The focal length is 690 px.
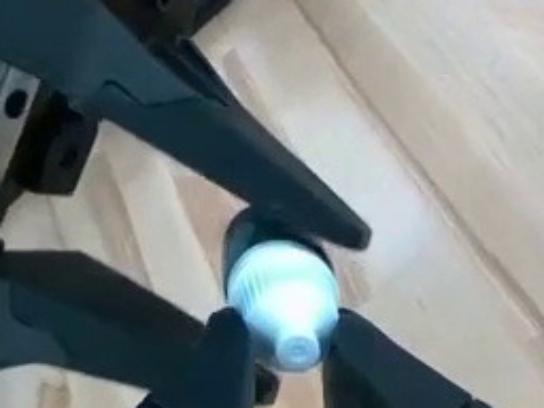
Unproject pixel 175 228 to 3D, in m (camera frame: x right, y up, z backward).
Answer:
(-0.067, -0.017, -0.474)

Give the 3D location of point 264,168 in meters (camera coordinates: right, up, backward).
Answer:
(-0.001, 0.006, -0.115)

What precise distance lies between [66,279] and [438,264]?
250mm

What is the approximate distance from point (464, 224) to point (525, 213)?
0.030 metres

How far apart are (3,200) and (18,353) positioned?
43 mm

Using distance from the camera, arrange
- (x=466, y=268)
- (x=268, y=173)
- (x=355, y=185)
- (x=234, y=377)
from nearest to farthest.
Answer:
(x=234, y=377)
(x=268, y=173)
(x=466, y=268)
(x=355, y=185)

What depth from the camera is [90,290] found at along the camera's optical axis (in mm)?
140

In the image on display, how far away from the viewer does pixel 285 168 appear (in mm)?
115

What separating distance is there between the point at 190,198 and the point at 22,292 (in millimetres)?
351

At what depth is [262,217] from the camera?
12.0cm

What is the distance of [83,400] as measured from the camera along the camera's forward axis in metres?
0.455

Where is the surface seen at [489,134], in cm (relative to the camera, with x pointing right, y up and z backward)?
(11.4, 3.6, -37.2)

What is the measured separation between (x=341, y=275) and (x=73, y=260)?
0.243 meters

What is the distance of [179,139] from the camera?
118 mm

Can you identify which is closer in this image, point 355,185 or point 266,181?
point 266,181

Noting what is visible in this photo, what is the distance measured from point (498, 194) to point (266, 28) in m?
0.227

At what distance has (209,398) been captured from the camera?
75 millimetres

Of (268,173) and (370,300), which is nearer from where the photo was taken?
(268,173)

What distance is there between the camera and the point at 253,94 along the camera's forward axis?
48.7cm

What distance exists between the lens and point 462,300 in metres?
0.342

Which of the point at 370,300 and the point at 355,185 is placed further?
the point at 355,185

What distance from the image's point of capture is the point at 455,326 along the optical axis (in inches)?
13.35

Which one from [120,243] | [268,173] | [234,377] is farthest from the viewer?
[120,243]
